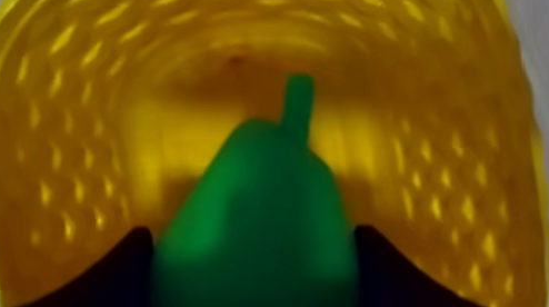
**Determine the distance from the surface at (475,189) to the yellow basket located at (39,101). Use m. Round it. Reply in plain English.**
I'd say 0.17 metres.

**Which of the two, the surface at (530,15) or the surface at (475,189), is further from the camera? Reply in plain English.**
Looks like the surface at (530,15).

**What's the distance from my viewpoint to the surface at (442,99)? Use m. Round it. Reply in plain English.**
That's 0.17 metres.

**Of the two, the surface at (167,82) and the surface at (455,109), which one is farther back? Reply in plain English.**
The surface at (167,82) is more distant.

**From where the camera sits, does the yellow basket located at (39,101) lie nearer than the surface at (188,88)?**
Yes

